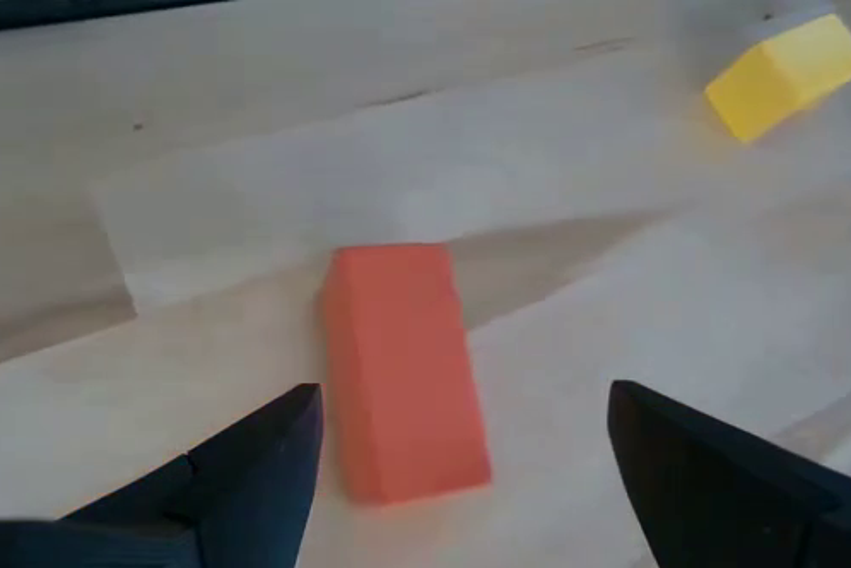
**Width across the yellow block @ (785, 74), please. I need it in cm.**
Approx. 3.2 centimeters

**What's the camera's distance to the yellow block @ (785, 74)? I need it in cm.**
Approx. 22.3 centimeters

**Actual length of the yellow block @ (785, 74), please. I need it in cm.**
Approx. 6.9 centimeters

